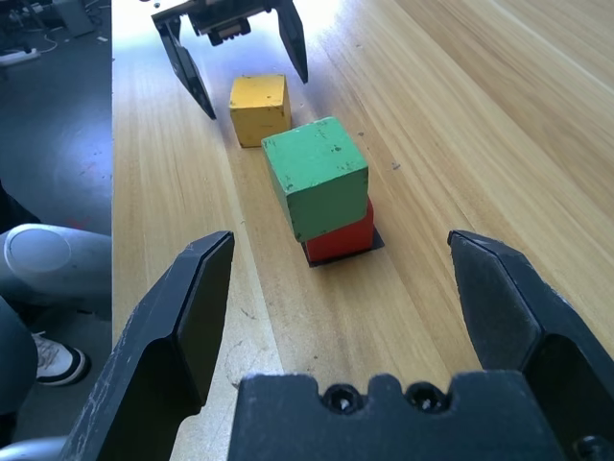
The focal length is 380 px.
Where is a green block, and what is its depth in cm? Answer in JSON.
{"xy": [318, 170], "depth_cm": 17.5}
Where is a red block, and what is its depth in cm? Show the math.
Pixel: (350, 239)
Edge pixels: (311, 262), (372, 222)
Apparent size = √((372 − 311)² + (262 − 222)²) = 73 px
True size ≈ 4.6 cm
Depth = focal length × true size / apparent size = 380 × 4.6 / 73 = 23.9 cm
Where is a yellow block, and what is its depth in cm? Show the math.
Pixel: (259, 98)
Edge pixels: (231, 113), (289, 108)
Apparent size = √((289 − 231)² + (113 − 108)²) = 58 px
True size ≈ 4.3 cm
Depth = focal length × true size / apparent size = 380 × 4.3 / 58 = 28.2 cm
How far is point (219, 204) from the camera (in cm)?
26.8
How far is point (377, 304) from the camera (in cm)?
21.4
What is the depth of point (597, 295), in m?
0.205
